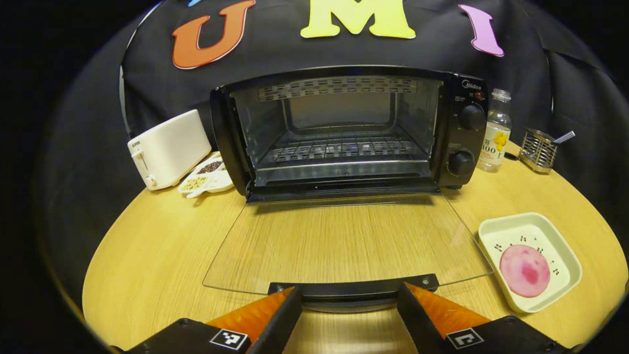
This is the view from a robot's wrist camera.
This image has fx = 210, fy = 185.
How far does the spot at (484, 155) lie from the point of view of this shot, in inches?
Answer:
It's 11.1 in away.
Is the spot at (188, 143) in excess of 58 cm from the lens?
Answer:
no
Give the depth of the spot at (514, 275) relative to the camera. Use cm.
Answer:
Approximately 10.5 cm.
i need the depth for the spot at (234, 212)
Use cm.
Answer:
That's 29.0 cm.
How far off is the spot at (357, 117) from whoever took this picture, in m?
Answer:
Approximately 0.442 m.
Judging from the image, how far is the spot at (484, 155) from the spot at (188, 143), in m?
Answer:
It's about 0.652 m.
